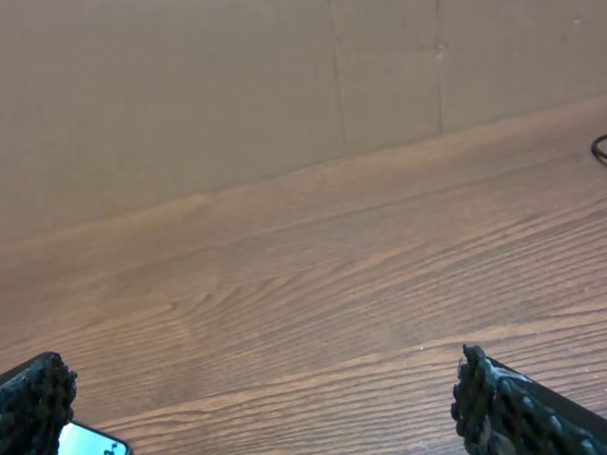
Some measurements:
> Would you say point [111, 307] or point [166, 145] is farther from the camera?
Point [166, 145].
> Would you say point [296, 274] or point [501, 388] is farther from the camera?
Point [296, 274].
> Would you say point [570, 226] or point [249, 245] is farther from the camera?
Point [249, 245].
